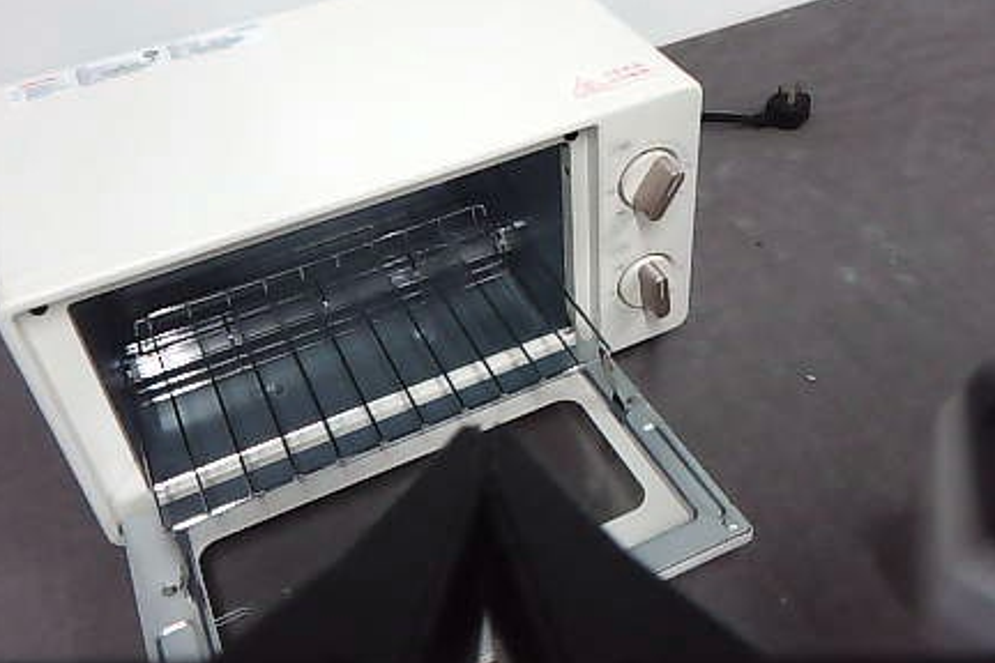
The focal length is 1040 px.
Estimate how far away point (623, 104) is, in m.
0.530
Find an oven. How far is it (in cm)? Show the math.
Location: (305, 88)
Edges: (17, 366), (691, 248)
Size in the image = √((691 - 17)² + (366 - 248)²) = 684 px
Real size ≈ 36.1 cm
Depth = focal length × real size / size in the image = 1040 × 36.1 / 684 = 54.9 cm
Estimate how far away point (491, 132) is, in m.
0.521
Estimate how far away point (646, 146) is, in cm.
54.9
